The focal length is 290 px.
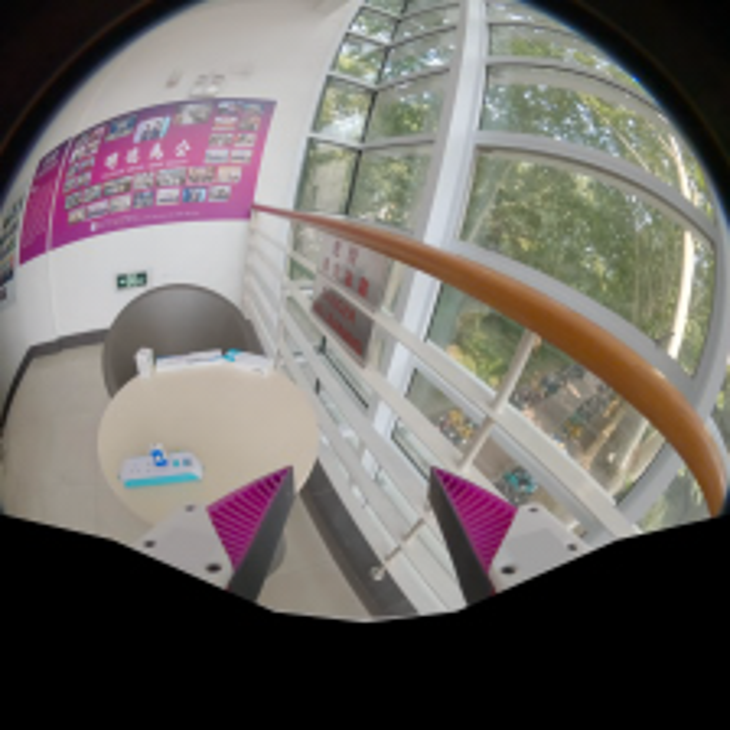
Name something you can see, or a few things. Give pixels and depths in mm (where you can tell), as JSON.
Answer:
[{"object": "dark chair", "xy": [180, 321], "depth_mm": 1189}, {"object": "wooden handrail", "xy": [523, 288], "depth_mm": 345}, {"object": "low white ledge", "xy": [386, 441]}, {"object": "round white table", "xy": [190, 418], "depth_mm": 590}]

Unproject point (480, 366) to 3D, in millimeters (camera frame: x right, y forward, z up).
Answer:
(726, 1698, -17)

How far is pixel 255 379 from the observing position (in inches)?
30.88

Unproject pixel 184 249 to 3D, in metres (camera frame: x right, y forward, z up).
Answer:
(-1.566, 1.945, 0.990)

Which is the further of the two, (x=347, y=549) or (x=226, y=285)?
(x=226, y=285)

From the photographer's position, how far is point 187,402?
63.0 centimetres

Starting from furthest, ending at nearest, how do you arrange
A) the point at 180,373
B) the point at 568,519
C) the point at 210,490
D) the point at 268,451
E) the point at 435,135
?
the point at 435,135 > the point at 568,519 > the point at 180,373 > the point at 268,451 > the point at 210,490

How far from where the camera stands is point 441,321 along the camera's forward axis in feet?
6.28

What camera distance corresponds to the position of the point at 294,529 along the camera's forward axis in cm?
115.4

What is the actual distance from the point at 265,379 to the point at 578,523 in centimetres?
169.9

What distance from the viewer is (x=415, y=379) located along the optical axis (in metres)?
2.15

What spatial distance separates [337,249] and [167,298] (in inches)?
37.47

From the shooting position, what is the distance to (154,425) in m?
0.53

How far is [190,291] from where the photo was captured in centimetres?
121.5

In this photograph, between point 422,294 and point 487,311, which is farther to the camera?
point 422,294

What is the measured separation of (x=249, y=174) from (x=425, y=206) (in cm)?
156.1

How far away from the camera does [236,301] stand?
8.153ft

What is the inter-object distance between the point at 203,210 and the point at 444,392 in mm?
2402
